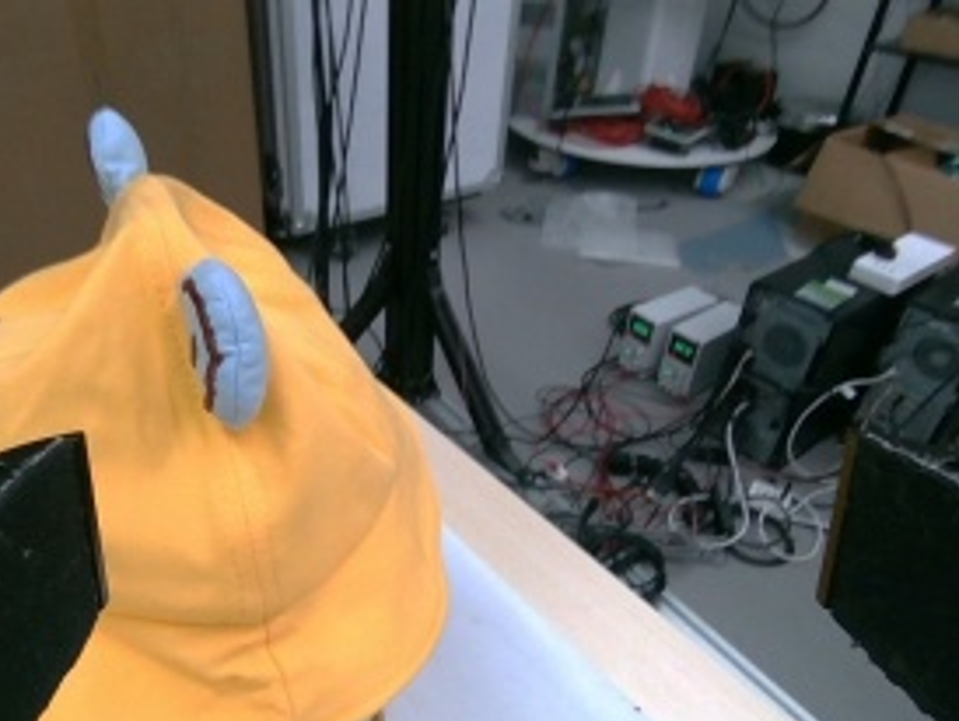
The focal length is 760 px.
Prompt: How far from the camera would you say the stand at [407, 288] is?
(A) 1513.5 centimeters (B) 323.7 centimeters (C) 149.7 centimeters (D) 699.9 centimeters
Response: C

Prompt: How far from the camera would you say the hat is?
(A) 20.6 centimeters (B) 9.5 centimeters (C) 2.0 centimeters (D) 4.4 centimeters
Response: A

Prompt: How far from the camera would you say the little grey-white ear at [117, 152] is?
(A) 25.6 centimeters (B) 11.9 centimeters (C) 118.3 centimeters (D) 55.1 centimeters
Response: A

